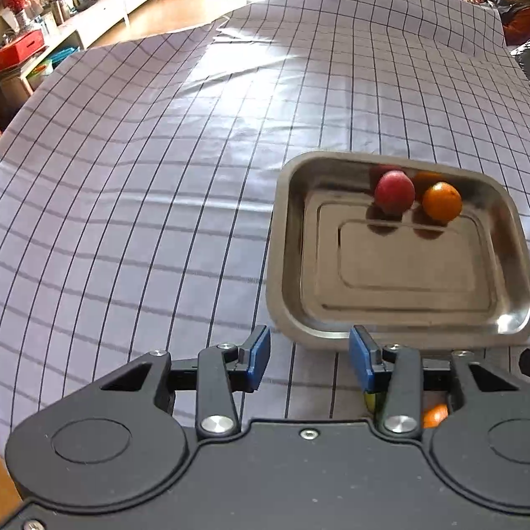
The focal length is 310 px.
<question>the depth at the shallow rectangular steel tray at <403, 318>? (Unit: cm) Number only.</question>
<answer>26.4</answer>
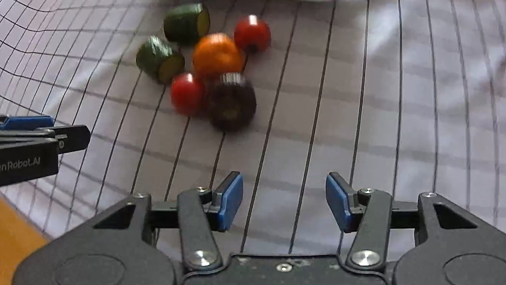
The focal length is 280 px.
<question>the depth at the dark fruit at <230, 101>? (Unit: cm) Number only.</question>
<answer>21.1</answer>
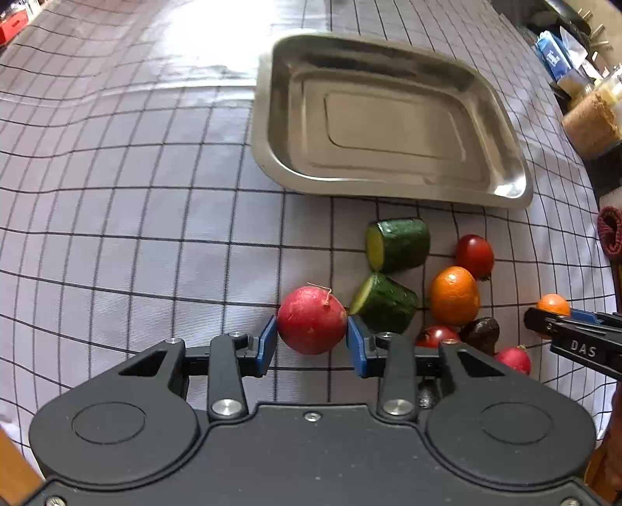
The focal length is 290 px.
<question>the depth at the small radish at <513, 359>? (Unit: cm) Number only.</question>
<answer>17.3</answer>
